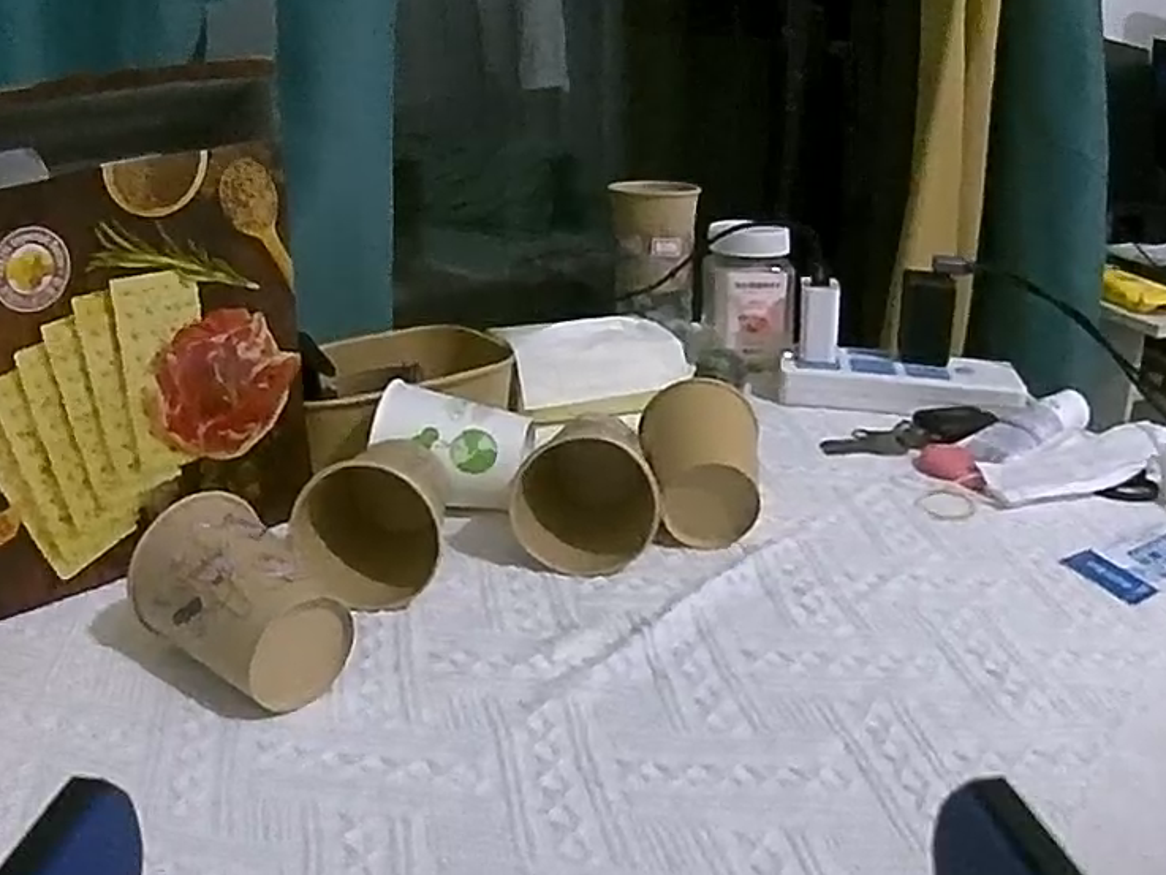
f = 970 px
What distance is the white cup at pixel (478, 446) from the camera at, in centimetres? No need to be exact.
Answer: Around 54 cm
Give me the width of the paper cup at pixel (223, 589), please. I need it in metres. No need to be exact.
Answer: Around 0.06 m
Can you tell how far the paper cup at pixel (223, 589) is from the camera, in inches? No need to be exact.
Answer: Around 15 in
